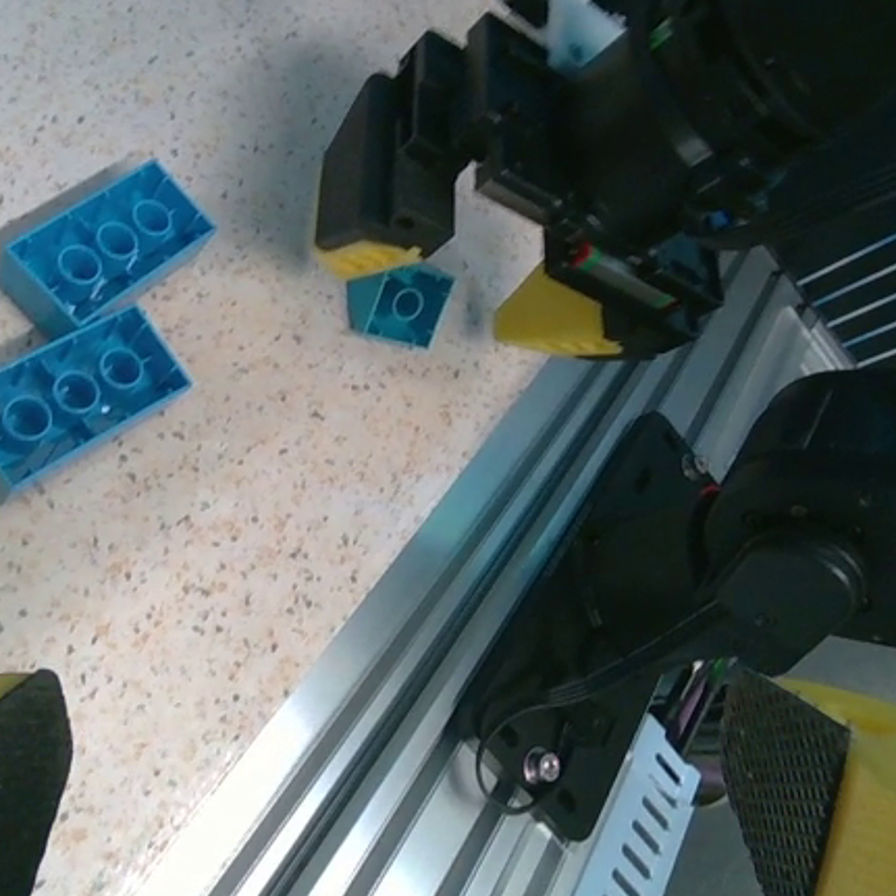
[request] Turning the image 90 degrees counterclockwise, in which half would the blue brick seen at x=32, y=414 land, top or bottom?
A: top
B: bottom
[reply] B
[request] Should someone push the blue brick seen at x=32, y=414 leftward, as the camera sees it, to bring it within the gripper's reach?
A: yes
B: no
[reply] B
